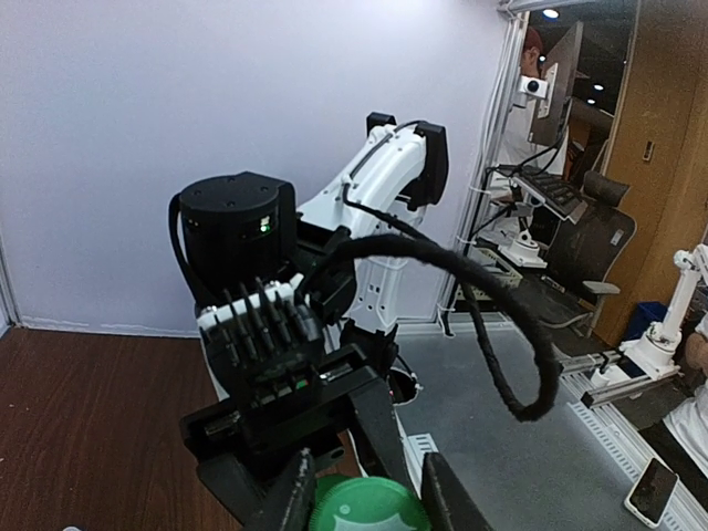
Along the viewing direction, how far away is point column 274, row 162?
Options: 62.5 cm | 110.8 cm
62.5 cm
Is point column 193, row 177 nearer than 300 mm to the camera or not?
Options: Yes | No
No
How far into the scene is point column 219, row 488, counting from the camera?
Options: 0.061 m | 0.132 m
0.132 m
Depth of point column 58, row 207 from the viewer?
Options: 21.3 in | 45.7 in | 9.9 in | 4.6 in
21.3 in
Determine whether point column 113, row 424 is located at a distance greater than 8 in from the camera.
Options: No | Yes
Yes
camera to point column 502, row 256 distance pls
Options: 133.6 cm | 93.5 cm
133.6 cm
